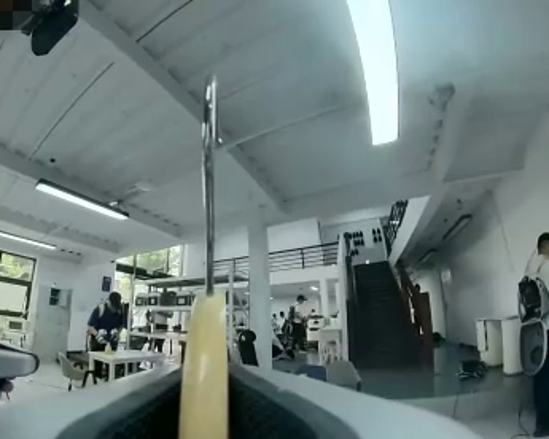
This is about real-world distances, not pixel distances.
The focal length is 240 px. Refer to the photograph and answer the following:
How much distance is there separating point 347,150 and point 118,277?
508.6cm

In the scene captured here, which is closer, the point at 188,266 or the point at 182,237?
the point at 182,237

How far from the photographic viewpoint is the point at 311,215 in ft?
10.906

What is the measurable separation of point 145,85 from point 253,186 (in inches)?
61.32

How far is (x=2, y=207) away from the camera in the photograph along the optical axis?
2349mm

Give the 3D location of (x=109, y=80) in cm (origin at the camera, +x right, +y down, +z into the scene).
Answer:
(-111.9, -105.8, 136.3)

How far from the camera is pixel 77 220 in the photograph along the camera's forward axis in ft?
10.595

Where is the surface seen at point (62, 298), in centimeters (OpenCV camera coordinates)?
(-488.8, 178.5, 402.4)

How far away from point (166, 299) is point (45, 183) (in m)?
2.284

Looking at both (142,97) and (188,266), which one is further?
(188,266)

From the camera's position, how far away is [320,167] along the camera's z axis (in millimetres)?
2795

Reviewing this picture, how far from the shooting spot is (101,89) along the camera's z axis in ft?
4.628

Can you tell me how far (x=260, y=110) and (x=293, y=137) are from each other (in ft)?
1.557

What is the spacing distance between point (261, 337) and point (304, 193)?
1.999 m

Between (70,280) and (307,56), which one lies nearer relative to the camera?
(307,56)

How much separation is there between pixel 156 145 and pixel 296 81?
137.9 centimetres

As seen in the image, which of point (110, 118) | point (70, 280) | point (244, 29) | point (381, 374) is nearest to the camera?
point (244, 29)

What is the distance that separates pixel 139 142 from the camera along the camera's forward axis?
201.3 cm

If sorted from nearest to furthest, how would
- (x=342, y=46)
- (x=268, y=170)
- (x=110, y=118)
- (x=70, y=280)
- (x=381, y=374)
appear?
(x=342, y=46) → (x=110, y=118) → (x=268, y=170) → (x=381, y=374) → (x=70, y=280)

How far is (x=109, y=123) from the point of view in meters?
1.716

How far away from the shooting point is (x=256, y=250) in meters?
3.359

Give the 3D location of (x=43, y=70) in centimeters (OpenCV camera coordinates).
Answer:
(-152.8, -114.7, 108.4)

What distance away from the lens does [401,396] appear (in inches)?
89.28
